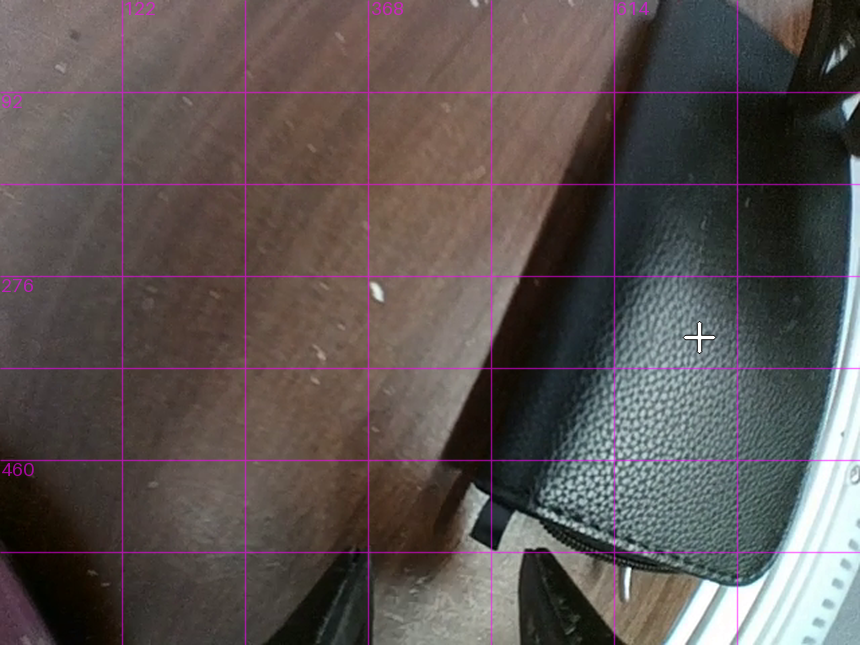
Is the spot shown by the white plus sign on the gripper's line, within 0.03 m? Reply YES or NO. NO
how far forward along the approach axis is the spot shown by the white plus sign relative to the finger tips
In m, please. 0.037
